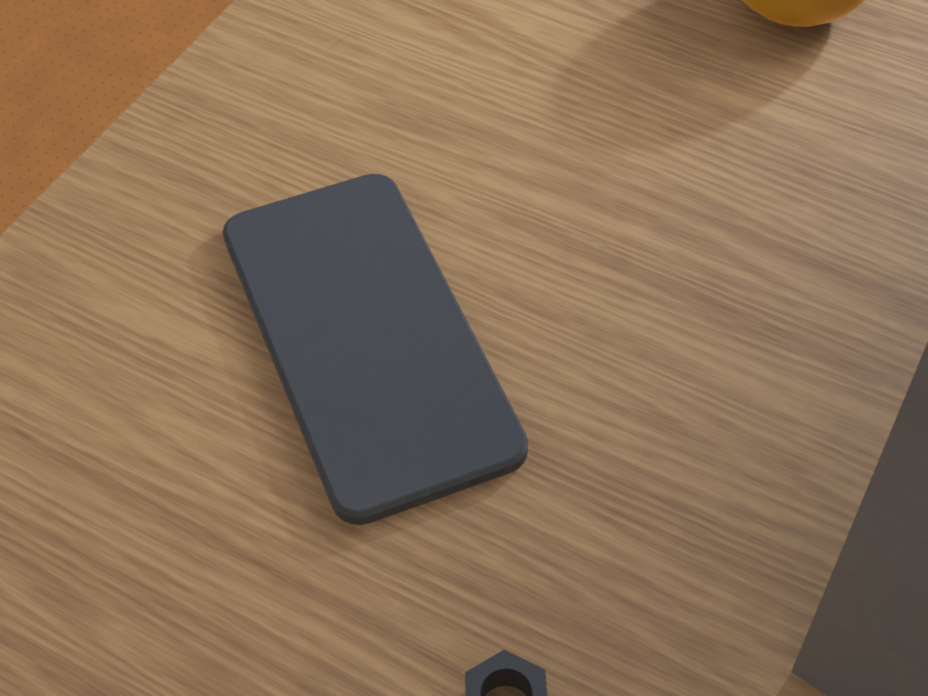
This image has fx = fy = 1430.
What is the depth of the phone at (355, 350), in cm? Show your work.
Physical span ≈ 7.4 cm
Opposite edges: (280, 381), (459, 308)
Span in pixels = √((459 - 280)² + (381 - 308)²) = 193 px
Depth = focal length × physical span / span in pixels = 1430 × 7.4 / 193 = 54.8 cm
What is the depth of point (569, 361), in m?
0.542
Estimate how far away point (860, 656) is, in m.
0.432
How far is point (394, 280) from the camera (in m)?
0.556
